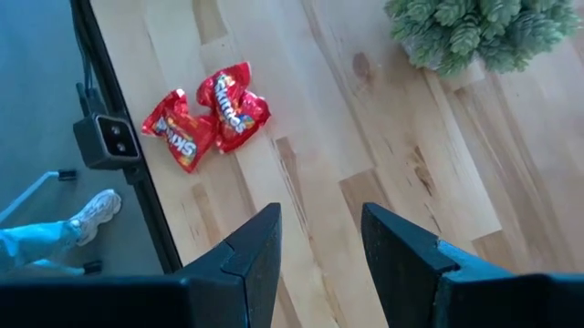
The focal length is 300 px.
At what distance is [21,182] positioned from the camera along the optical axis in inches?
48.04

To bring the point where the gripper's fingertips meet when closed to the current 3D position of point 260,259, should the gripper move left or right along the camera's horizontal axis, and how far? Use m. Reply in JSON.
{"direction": "left", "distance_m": 0.019}

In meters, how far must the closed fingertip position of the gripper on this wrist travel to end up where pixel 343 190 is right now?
0.20

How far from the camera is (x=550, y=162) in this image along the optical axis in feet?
0.94

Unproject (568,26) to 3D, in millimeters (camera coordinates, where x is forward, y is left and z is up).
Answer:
(194, -179, 91)

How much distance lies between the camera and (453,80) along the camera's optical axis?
0.975ft

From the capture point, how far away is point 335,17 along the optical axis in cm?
30.9

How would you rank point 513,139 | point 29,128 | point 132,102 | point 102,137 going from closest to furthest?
point 102,137
point 513,139
point 132,102
point 29,128

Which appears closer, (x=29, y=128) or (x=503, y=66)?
(x=503, y=66)

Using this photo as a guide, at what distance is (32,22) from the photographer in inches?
49.63

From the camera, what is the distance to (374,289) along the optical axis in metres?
0.29

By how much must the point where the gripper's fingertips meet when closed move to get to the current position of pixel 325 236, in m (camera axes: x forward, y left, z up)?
(0.191, -0.017, -0.055)

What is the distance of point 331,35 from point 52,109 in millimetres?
1415

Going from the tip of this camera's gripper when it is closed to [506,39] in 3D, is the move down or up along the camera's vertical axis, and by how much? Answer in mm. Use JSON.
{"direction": "up", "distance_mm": 106}

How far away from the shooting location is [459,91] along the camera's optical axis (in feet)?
0.97

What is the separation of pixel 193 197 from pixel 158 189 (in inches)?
1.60

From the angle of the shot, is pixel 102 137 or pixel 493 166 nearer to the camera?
pixel 102 137

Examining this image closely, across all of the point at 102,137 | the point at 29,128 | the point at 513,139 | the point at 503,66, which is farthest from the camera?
the point at 29,128

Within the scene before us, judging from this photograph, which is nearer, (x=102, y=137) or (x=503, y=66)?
(x=503, y=66)

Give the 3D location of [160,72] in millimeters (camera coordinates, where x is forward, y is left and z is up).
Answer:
(321, 151, 100)

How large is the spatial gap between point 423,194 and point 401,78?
0.12m

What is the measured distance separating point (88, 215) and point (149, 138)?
1.03m

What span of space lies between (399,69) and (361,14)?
0.07 metres

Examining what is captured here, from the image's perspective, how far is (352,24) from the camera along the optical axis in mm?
307

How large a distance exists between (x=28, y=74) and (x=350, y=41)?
155.4 centimetres

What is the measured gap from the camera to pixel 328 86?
1.005ft

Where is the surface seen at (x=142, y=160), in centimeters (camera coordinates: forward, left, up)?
(31.5, 16.7, 0.3)
